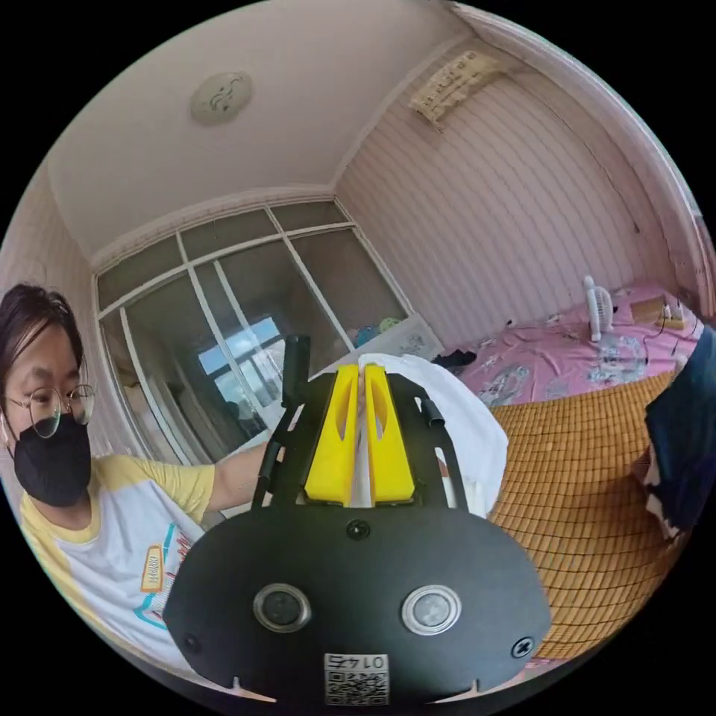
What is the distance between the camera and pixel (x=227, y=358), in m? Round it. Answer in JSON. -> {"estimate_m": 1.62}
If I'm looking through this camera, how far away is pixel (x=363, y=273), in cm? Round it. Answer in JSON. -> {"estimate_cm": 234}
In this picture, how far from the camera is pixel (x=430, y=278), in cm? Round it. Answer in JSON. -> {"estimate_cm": 204}
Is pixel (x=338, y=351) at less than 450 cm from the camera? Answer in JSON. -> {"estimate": true}
